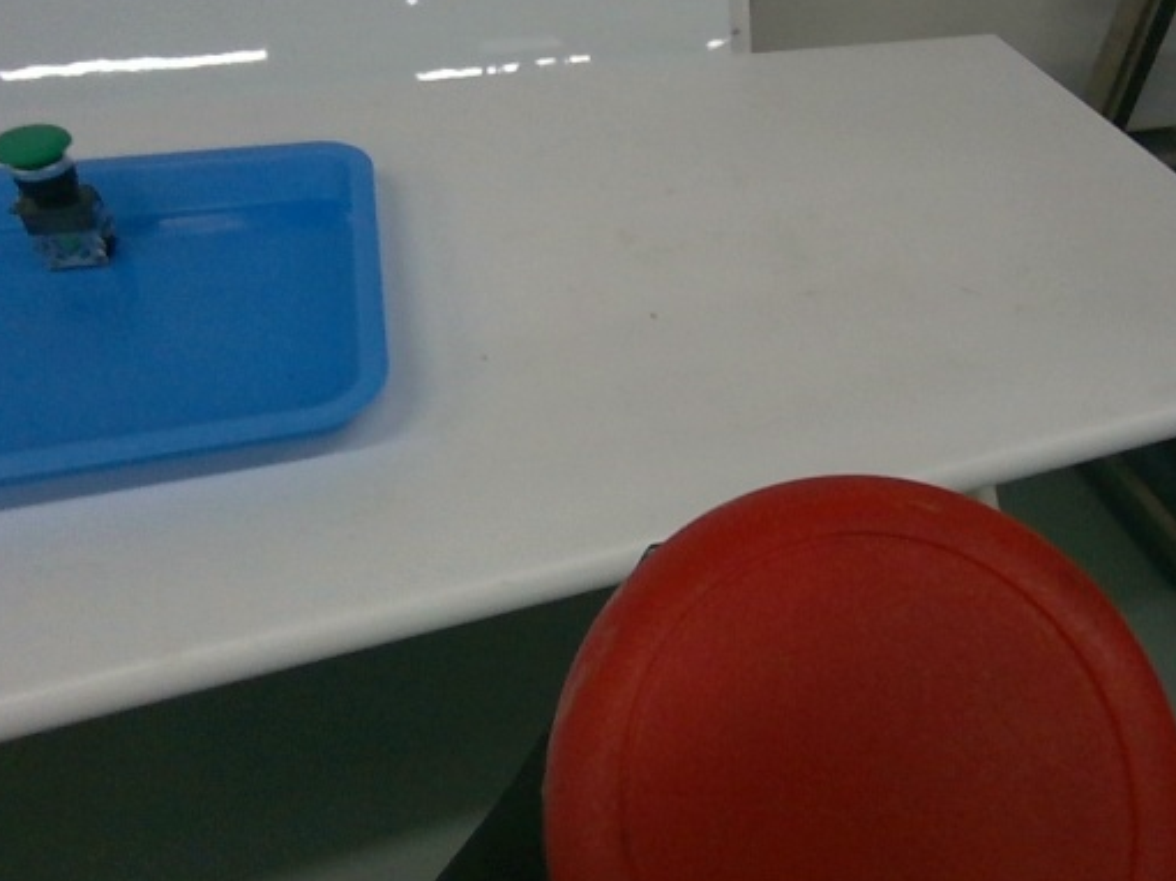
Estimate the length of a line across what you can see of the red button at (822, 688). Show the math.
Physical size ≈ 4.5 cm
Opposite edges: (563, 688), (1163, 688)
Apparent size = 1163 - 563 = 600 px
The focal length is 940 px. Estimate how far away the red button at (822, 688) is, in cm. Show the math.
Distance from the camera = focal length × physical size / apparent size = 940 × 4.5 / 600 = 7.0 cm
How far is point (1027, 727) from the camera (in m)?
0.066
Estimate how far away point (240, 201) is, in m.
0.576
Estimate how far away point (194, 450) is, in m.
0.415
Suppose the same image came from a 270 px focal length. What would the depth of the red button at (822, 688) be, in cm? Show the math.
Distance from the camera = focal length × physical size / apparent size = 270 × 4.5 / 600 = 2.0 cm
